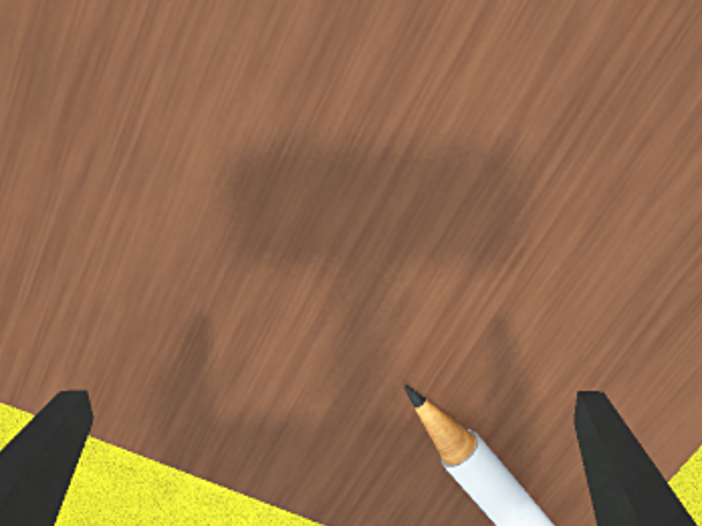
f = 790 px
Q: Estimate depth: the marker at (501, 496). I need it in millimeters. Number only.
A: 272
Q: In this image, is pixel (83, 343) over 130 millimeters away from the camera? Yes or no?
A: yes
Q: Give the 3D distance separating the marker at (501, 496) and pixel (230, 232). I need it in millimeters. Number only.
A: 130
